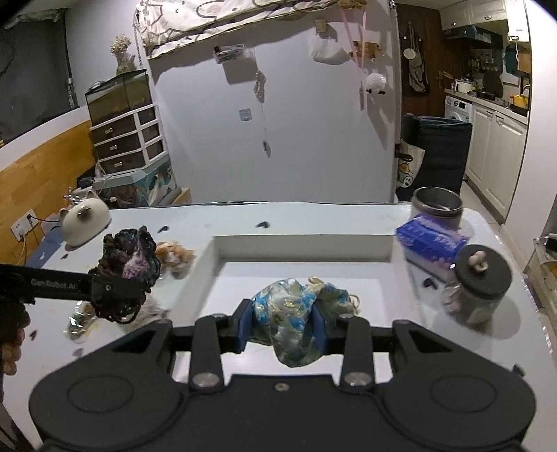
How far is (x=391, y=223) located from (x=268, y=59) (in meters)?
0.881

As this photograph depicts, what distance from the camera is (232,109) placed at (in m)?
1.075

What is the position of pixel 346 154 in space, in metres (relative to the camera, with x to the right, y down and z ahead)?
(0.286, -0.399, 1.112)

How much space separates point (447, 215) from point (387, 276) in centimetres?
18.0

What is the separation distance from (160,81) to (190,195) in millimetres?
673

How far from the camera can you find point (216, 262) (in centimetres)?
46.4

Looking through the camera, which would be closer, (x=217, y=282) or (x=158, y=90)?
(x=217, y=282)

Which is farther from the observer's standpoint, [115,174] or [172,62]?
[115,174]

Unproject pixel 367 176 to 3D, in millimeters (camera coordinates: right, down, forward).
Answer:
(394, -311, 1159)

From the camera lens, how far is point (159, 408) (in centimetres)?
4.2

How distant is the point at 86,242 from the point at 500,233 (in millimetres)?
2431

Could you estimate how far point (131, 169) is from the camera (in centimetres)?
108.1

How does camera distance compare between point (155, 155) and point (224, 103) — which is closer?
point (224, 103)

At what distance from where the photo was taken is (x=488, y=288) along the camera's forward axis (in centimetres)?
25.4

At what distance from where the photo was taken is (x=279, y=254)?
0.458 meters

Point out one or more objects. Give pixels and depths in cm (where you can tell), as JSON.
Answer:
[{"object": "dark lid", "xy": [479, 288], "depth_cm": 25.9}, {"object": "metal tin", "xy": [437, 207]}, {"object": "small tan plush toy", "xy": [174, 257], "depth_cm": 45.1}, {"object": "cream cat-shaped ornament", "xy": [85, 220], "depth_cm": 58.8}, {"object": "shallow white tray", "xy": [303, 247], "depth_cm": 44.4}]

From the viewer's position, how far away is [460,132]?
950mm

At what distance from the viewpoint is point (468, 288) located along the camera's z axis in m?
0.272
